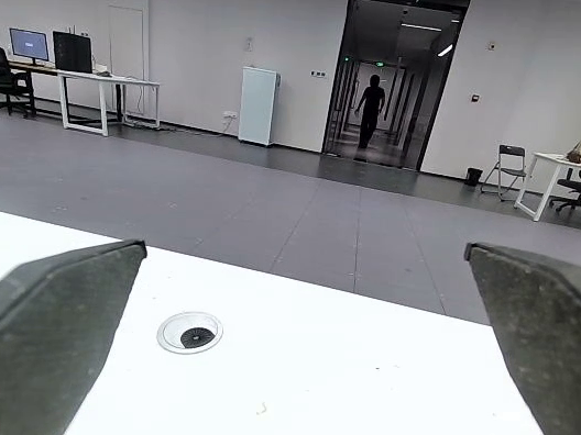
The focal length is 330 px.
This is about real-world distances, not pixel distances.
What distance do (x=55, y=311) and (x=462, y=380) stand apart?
13.57 inches

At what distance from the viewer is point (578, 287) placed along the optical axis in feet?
0.19

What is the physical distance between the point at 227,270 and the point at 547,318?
15.53 inches

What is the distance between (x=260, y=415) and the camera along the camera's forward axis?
0.802 ft

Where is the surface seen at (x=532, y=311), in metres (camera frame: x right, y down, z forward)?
(0.051, 0.020, 0.067)

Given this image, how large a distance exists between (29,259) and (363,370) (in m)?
0.39

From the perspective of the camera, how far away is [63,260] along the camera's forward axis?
6.9 centimetres

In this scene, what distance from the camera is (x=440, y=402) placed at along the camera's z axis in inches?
10.88

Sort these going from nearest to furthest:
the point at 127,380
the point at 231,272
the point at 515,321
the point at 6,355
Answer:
the point at 6,355 < the point at 515,321 < the point at 127,380 < the point at 231,272

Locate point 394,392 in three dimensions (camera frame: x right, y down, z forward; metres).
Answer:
(0.090, 0.152, 0.281)

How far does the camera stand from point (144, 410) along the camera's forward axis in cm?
23.7

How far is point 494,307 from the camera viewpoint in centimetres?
8.1

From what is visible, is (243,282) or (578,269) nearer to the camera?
(578,269)

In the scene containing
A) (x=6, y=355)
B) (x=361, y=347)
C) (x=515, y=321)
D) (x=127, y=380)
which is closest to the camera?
(x=6, y=355)

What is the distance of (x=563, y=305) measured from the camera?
0.06 m

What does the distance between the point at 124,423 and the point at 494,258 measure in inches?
9.91

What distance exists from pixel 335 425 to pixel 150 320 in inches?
7.66

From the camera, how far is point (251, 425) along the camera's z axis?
236 mm

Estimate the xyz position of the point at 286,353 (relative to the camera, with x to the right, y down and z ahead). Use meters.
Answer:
(-0.003, 0.127, 0.307)

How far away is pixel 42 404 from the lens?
58 mm

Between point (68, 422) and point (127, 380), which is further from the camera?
point (127, 380)

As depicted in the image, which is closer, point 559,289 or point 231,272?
point 559,289

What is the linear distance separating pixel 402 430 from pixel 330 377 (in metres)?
0.07
